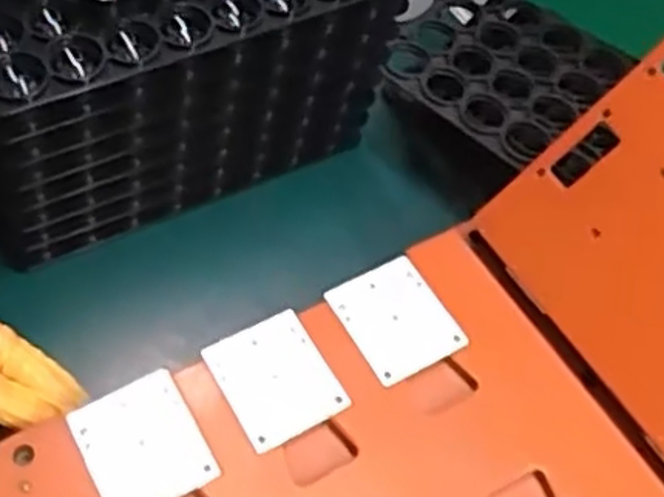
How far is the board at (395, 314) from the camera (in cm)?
39.5
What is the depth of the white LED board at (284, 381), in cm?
37.7
